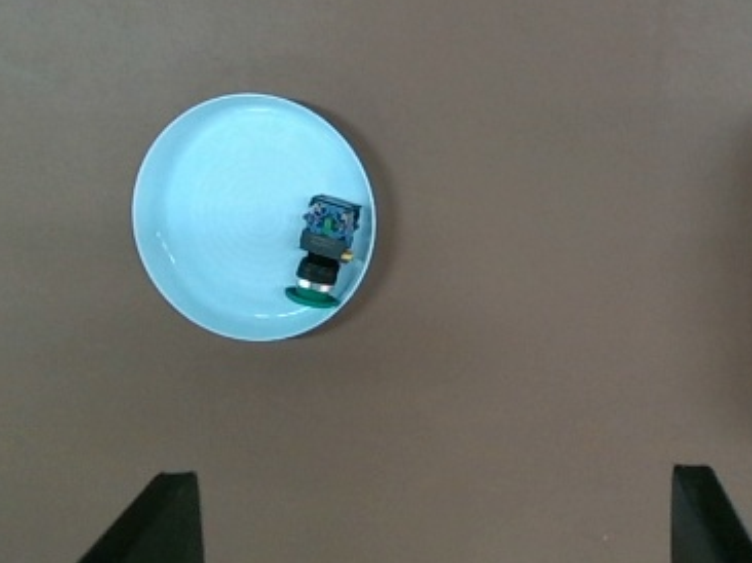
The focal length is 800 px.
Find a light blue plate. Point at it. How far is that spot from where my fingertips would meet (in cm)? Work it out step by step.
Where the fingertips would meet: pixel (441, 482), depth ≈ 16.4 cm
Light blue plate: pixel (227, 183), depth ≈ 60.0 cm
Ahead = object depth - fingertip depth = 60.0 - 16.4 = 43.6 cm
Right of the fingertips ≈ -18.9 cm
Down from the fingertips ≈ -6.1 cm
Distance = √(ahead² + right² + down²) = √(43.6² + (-18.9)² + (-6.1)²) = 47.9 cm
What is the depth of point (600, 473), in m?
0.603
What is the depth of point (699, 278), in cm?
58.2
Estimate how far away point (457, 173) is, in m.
0.588
